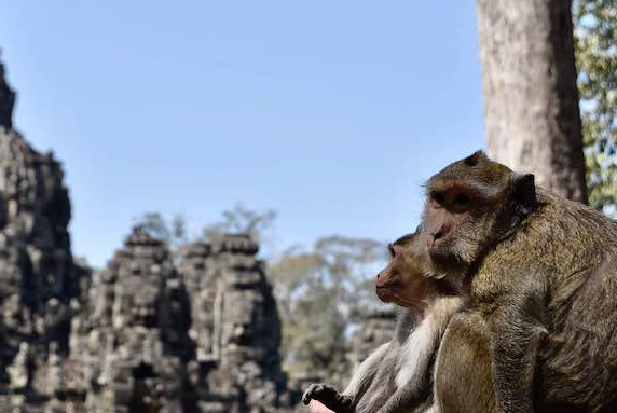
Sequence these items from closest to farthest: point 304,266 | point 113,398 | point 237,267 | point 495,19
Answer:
point 495,19, point 113,398, point 237,267, point 304,266

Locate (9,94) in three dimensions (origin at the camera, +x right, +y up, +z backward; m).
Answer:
(-11.17, 4.19, -45.66)

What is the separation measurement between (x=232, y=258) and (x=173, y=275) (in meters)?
3.95

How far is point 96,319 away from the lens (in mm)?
25206

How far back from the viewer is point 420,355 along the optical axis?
11.6 feet

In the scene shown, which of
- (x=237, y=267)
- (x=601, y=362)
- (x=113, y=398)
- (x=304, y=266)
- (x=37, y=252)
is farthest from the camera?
(x=304, y=266)

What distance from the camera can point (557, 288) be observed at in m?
3.26

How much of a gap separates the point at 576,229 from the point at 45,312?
3896cm

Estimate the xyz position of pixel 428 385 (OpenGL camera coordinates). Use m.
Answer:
(0.35, -0.52, -3.54)

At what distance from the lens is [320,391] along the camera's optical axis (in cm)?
378

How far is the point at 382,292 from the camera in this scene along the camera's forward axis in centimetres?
366

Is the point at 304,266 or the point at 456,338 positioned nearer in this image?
the point at 456,338

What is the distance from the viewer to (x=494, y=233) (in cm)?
334

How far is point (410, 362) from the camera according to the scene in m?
3.60

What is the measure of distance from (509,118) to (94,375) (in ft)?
57.4

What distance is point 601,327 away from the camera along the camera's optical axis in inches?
127

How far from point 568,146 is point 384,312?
16031 millimetres

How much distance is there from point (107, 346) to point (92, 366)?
550mm

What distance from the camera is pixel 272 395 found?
2771 cm

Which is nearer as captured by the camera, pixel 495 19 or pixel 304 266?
pixel 495 19

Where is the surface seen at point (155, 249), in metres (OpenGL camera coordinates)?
(-3.00, -0.85, -24.01)

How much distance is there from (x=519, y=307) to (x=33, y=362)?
3322 cm

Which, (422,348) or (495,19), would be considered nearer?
(422,348)
